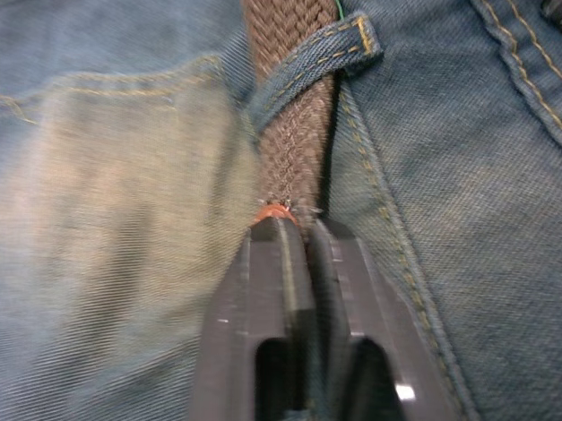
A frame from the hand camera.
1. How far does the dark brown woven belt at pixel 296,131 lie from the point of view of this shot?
3.9 inches
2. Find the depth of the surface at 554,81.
3.6 inches
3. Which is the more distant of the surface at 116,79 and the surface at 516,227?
the surface at 116,79
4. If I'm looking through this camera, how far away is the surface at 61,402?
3.8 inches
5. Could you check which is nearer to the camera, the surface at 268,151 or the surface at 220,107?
the surface at 268,151
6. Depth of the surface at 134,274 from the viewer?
4.3 inches
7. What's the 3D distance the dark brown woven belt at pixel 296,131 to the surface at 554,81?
2.7 inches
